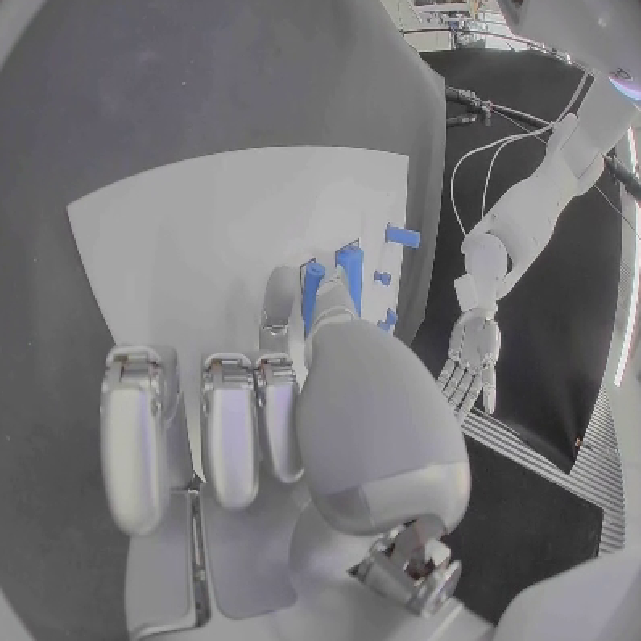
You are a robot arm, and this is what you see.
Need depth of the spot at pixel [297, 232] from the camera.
Around 15.7 centimetres
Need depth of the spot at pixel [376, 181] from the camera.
Around 23.7 centimetres
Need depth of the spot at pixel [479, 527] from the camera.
Around 55.3 centimetres
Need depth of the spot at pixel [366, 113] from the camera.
Around 19.6 centimetres
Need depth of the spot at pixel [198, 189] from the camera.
Around 9.4 centimetres
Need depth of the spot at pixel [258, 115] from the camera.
Around 10.9 centimetres
